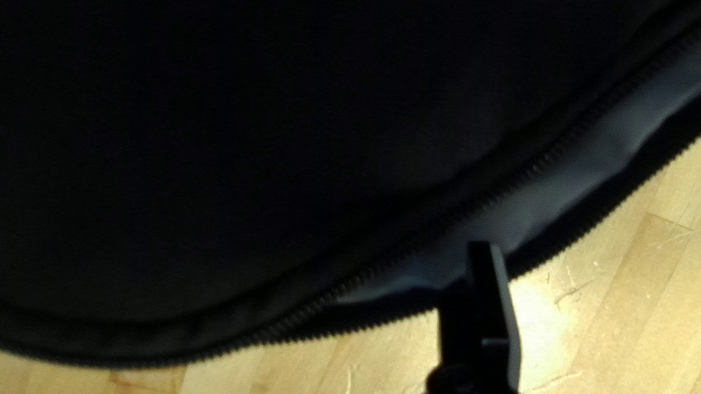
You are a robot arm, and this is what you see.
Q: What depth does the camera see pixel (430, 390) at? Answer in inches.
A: about 4.1 inches
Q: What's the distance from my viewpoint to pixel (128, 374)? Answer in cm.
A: about 26.4 centimetres
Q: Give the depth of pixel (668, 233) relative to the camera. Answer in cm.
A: about 27.9 centimetres
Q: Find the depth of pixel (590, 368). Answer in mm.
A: about 293 millimetres
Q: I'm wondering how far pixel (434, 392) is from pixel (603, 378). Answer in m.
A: about 0.227 metres
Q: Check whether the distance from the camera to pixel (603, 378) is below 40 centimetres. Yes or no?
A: yes
